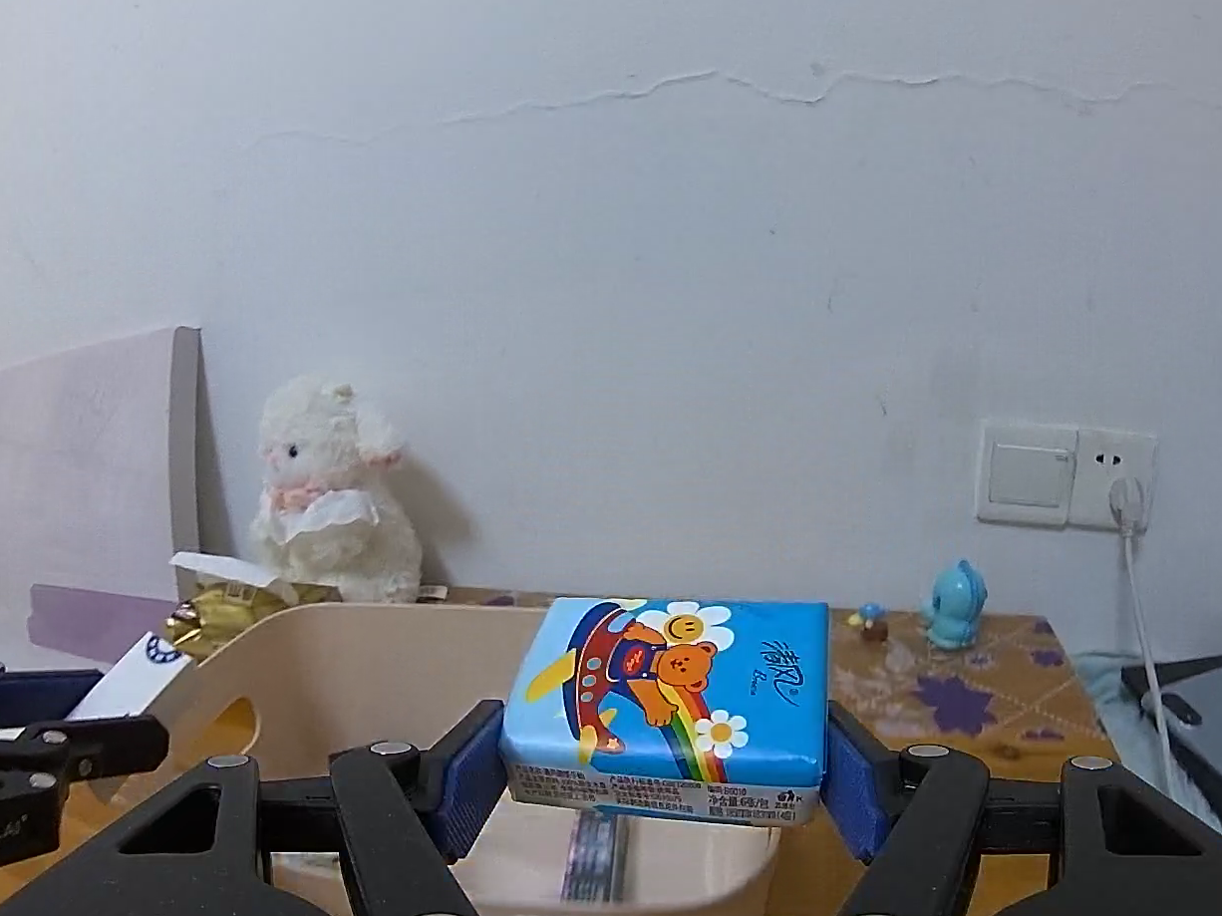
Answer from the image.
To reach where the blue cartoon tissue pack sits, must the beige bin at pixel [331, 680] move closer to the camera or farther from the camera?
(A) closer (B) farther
A
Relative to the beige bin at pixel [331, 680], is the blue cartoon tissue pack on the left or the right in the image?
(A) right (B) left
A
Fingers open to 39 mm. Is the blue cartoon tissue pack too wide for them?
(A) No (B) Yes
B
